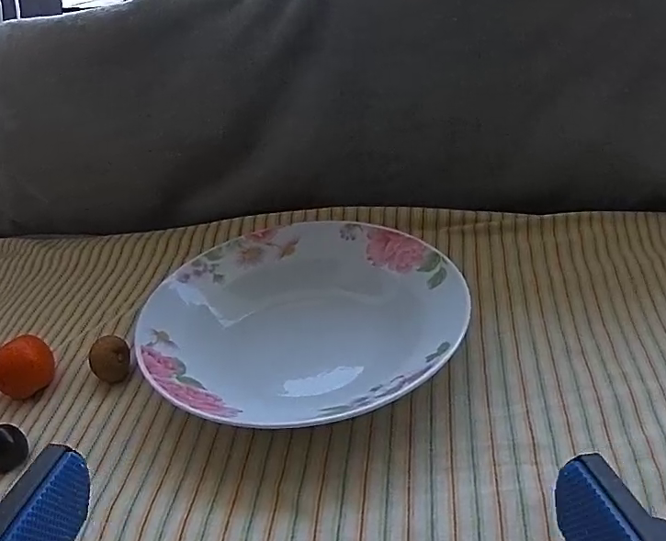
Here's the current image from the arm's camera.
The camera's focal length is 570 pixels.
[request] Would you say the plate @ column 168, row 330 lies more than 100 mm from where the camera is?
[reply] yep
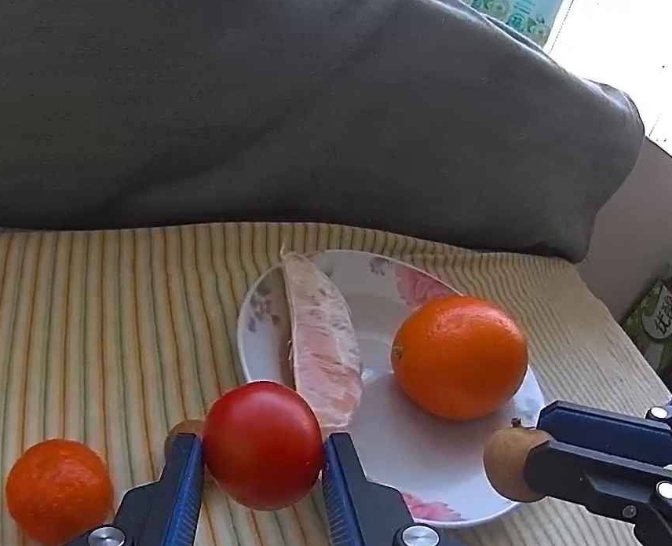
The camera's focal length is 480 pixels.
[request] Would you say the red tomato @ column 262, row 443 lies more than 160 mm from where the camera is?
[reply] nope
